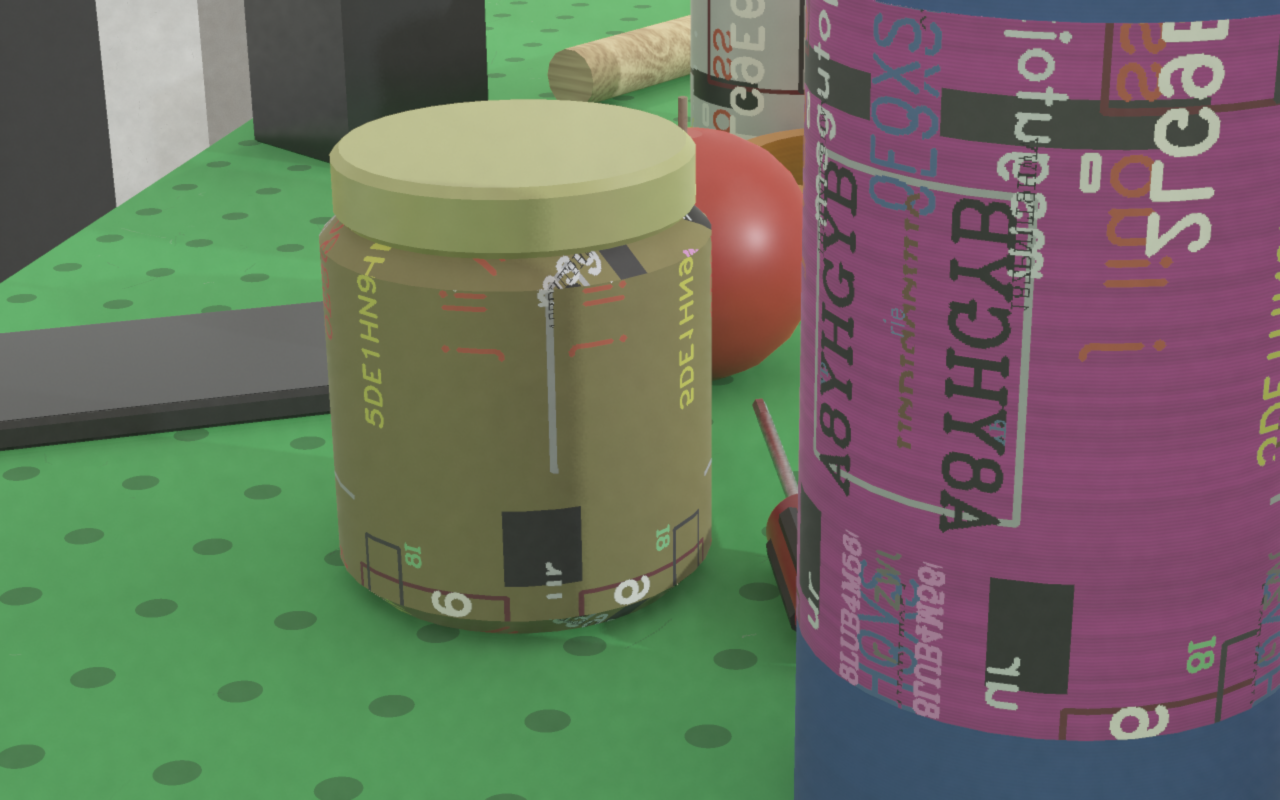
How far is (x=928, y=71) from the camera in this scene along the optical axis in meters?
0.32

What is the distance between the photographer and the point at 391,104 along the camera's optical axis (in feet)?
2.73

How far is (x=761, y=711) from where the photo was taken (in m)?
0.44

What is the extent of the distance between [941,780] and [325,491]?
0.23m

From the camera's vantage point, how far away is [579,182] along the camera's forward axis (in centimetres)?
43.9

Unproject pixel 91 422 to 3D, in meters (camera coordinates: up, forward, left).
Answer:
(-0.006, 0.575, 0.144)

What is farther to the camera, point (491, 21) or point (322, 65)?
point (491, 21)

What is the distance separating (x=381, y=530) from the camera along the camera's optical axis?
470mm

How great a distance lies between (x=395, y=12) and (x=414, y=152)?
1.228 feet

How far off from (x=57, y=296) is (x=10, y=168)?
1700mm

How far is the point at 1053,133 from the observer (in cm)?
31.5

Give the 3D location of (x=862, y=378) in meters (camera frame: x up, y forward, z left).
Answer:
(0.003, 0.347, -0.035)

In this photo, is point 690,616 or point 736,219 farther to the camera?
point 736,219

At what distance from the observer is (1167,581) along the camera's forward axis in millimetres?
340

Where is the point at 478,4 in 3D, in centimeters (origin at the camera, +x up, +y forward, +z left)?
(15.3, 84.9, 6.3)

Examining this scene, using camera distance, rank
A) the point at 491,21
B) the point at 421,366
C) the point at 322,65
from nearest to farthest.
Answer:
the point at 421,366 → the point at 322,65 → the point at 491,21

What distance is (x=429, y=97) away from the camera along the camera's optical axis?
33.20 inches

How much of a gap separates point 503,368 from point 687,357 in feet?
0.14

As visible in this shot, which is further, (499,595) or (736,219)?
(736,219)

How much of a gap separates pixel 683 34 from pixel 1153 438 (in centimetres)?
63.9

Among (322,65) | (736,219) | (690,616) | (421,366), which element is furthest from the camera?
(322,65)

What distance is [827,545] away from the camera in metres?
0.37

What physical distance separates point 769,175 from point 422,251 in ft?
0.55
